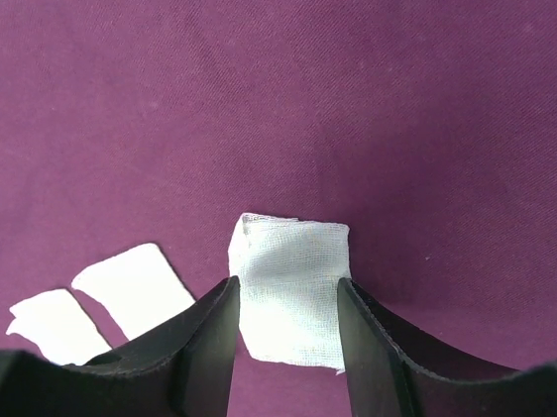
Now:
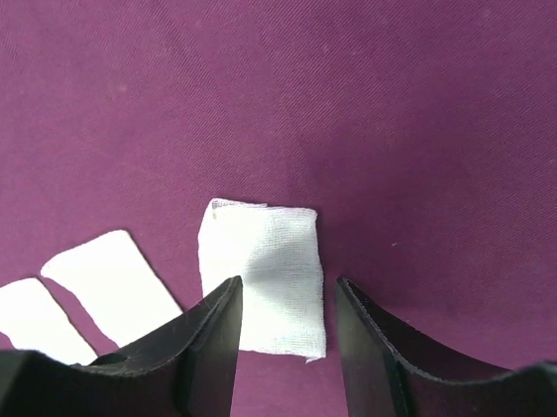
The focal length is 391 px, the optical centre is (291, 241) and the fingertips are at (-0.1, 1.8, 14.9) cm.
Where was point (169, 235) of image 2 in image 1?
[199, 248]
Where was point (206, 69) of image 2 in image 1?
[239, 86]
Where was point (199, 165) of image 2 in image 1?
[230, 180]
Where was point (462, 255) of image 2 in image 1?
[497, 269]
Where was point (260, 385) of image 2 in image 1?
[288, 396]
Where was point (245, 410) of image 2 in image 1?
out of view
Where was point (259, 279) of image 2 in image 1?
[288, 291]
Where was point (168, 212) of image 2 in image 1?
[198, 225]
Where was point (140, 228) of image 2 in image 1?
[169, 241]
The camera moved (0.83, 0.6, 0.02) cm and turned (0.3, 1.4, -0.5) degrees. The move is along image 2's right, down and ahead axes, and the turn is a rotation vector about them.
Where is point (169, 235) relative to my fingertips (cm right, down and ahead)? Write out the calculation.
In image 1: (199, 248)
Lens distortion: small
Corrected for the turn = (199, 248) rotated by (-0.3, -1.4, 0.5) degrees = (189, 249)
Disparity in x = 189 - 169 = 20 px
Pixels from centre = 189 - 291 = -102 px
Depth = (focal length * move right - pixels from centre * move ahead) / disparity = (391 * 0.83 - (-102) * 0.02) / 20 = (324.53 - (-2.04)) / 20 = 326.57 / 20 = 16.3 cm
Right of the camera = (x - centre x) * depth / focal length = (169 - 291) * 16.3 / 391 = -5.1 cm
Down from the camera = (y - centre y) * depth / focal length = (235 - 241) * 16.3 / 391 = -0.3 cm
From the fingertips = (right, down, depth) - fingertips = (-5.1, -0.3, 16.3) - (-0.1, 1.8, 14.9) = (-5.0, -2.1, 1.4) cm
Would the fingertips close on that exact spot? no
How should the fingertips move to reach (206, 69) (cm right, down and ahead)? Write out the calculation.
In image 1: (239, 86)
Lens distortion: small
Corrected for the turn = (239, 86) rotated by (-0.3, -1.4, 0.5) degrees = (231, 87)
Disparity in x = 231 - 206 = 25 px
Pixels from centre = 231 - 291 = -60 px
Depth = (focal length * move right - pixels from centre * move ahead) / disparity = (391 * 0.83 - (-60) * 0.02) / 25 = (324.53 - (-1.2)) / 25 = 325.73 / 25 = 13.0 cm
Right of the camera = (x - centre x) * depth / focal length = (206 - 291) * 13.0 / 391 = -2.8 cm
Down from the camera = (y - centre y) * depth / focal length = (69 - 241) * 13.0 / 391 = -5.7 cm
From the fingertips = (right, down, depth) - fingertips = (-2.8, -5.7, 13.0) - (-0.1, 1.8, 14.9) = (-2.7, -7.5, -1.9) cm
Would the fingertips close on that exact spot? no
